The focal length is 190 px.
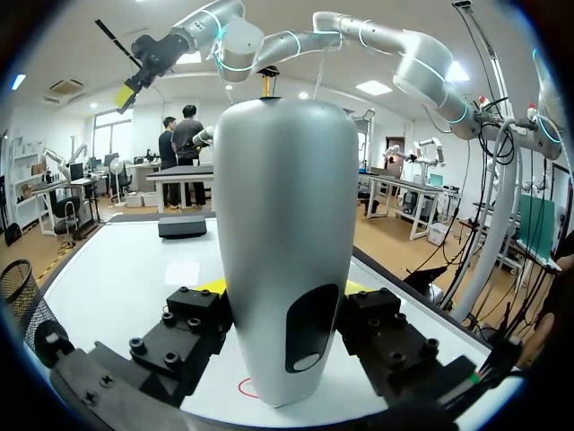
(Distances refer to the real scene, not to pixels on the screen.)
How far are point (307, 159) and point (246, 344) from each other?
95 mm

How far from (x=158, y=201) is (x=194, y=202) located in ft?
5.372

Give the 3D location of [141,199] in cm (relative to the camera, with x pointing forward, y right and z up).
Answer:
(282.1, -274.9, 18.8)

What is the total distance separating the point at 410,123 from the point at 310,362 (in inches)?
258.09

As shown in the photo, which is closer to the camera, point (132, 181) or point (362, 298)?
point (362, 298)

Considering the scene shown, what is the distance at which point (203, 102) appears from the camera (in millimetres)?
4009

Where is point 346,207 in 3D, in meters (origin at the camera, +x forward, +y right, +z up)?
(0.067, 0.022, 0.001)

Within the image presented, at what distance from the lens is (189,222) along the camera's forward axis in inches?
14.49

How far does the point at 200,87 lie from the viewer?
3314mm

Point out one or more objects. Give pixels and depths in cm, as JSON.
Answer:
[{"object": "probe", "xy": [285, 225], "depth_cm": 6.1}]

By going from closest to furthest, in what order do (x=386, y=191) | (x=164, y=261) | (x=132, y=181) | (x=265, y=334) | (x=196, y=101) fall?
(x=265, y=334), (x=164, y=261), (x=132, y=181), (x=196, y=101), (x=386, y=191)

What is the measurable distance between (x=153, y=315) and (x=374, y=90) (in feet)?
14.830

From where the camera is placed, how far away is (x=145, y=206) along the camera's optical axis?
288.7cm

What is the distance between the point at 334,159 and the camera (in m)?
0.060

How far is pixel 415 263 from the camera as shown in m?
1.666

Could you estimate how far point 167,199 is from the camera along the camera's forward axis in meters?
3.053

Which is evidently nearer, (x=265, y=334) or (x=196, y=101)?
(x=265, y=334)

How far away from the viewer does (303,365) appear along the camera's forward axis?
0.077 meters
